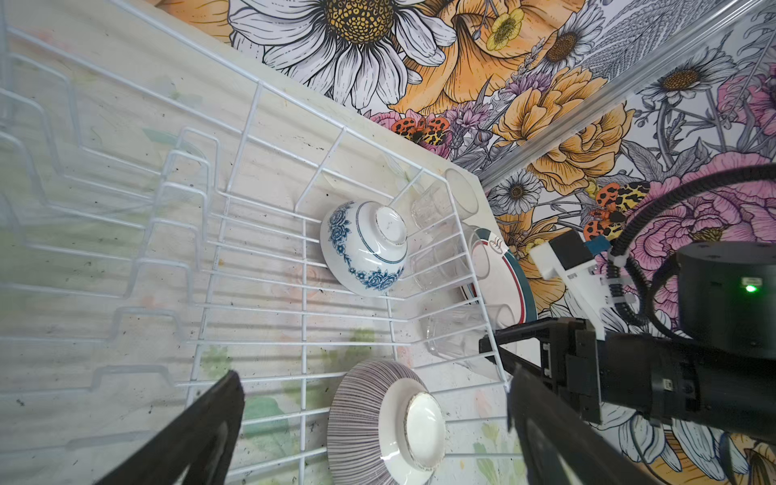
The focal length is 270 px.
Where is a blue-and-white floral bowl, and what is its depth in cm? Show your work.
Pixel: (362, 228)
Edge pixels: (321, 248), (406, 248)
Size in pixels = 406 - 321 = 85 px
True size ≈ 9.3 cm
Depth = focal length · true size / size in pixels = 270 · 9.3 / 85 = 29.5 cm
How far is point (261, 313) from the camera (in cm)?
25.7
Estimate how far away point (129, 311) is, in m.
0.199
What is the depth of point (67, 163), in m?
0.214
